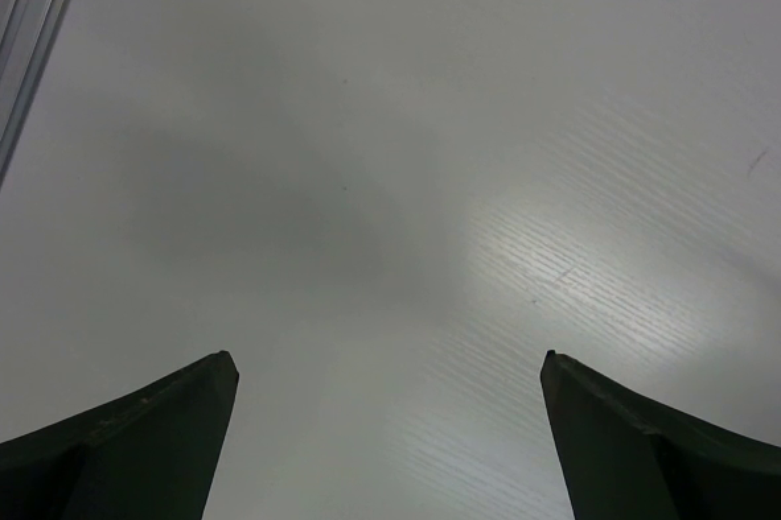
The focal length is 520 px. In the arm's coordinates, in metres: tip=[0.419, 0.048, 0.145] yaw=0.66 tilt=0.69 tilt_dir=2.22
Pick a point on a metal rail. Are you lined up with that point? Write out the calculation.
Metal rail: at (15, 61)
Where the gripper would land if lowered straight down: (394, 288)
Error right in the picture ≈ -0.191 m
Error up in the picture ≈ 0.118 m
Picture right, in the arm's axes = (cos(yaw), sin(yaw)) = (cos(0.66), sin(0.66)) = (0.790, 0.613)
Picture up, in the arm's axes = (-sin(yaw), cos(yaw)) = (-0.613, 0.790)
Move = error right × picture right + error up × picture up = -0.191 × (0.790, 0.613) + 0.118 × (-0.613, 0.790) = (-0.223, -0.024) m
Goal = tip + move = (0.419, 0.048) + (-0.223, -0.024) = (0.196, 0.024) m
Distance to move = √((-0.223)² + (-0.024)²) = 0.224 m
Lined up (within 0.02 m)? 0.224 ≥ 0.02, so no
